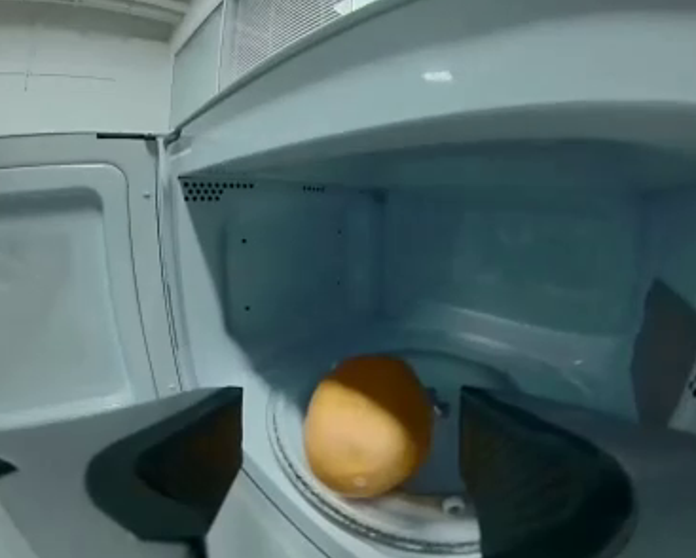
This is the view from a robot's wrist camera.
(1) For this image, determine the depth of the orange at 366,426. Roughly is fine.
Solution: approximately 5 in
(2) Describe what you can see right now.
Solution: A round orange fruit sits on the turntable of an open white microwave, with two dark gripper fingertips reaching in from either side.
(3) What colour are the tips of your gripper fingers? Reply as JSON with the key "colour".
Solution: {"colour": "black"}
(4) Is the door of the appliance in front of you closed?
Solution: No, it's open.
